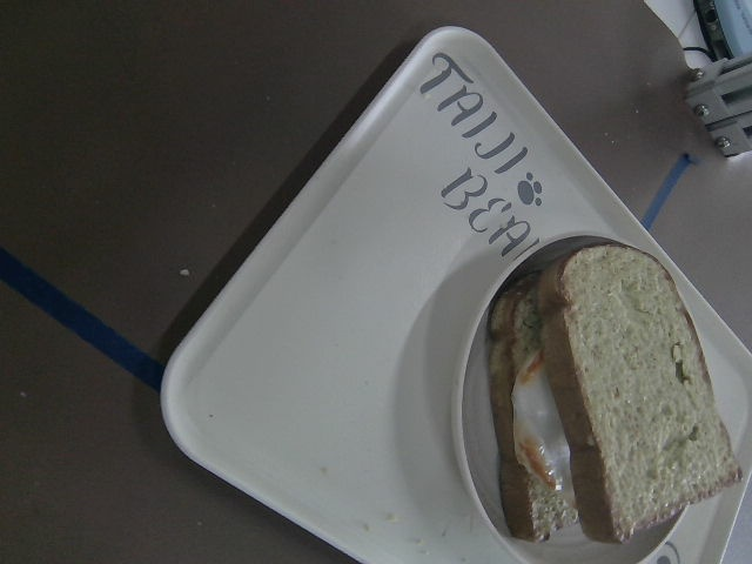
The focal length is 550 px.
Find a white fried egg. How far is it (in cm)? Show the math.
Pixel: (536, 410)
Endpoints: (515, 439), (561, 426)
Apparent span = √((561 − 515)² + (439 − 426)²) = 48 px
Real span ≈ 2.5 cm
Distance from the camera = focal length × real span / apparent span = 550 × 2.5 / 48 = 28.6 cm
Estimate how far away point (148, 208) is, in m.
0.237
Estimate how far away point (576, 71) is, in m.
0.361
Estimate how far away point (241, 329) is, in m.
0.250
